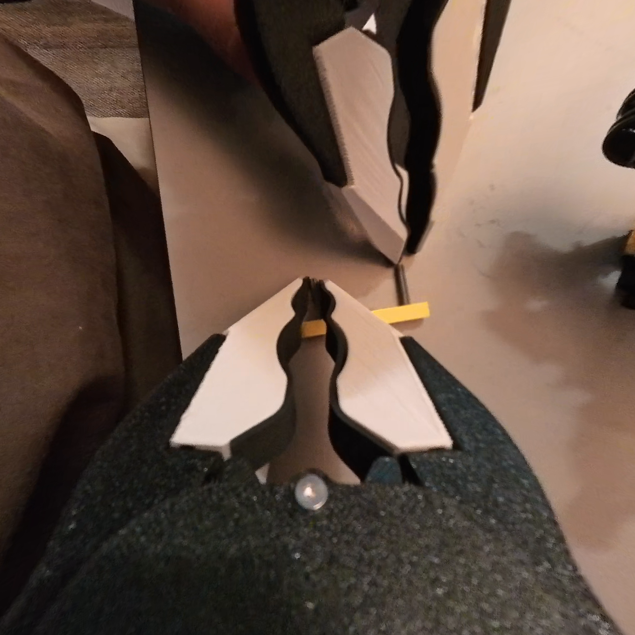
In this picture, how far from the camera is the axle at column 401, row 283? Give it in inches. Return JSON.
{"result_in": 6.4}
What's the distance from my viewpoint to point column 578, row 481? Give it in inches. Return JSON.
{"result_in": 6.9}
What's the distance to the yellow beam at column 401, row 312 from the camera position? Give it in inches. Return JSON.
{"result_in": 6.3}
how much behind point column 330, row 137 is point column 630, row 122
Give it in inches. Return JSON.
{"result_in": 0.8}
Distance of the yellow beam at column 401, row 312 relative to the axle at column 401, row 283? Give it in inches. Return JSON.
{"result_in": 0.6}
Is the separation between point column 340, row 92 and the camera under 2 in? Return JSON.
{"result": false}
How far does point column 201, row 373 lie from the point of view of this shot? Give it in inches. Return JSON.
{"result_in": 3.2}
Find the depth of point column 546, row 402. Give it in inches. Return JSON.
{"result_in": 6.8}
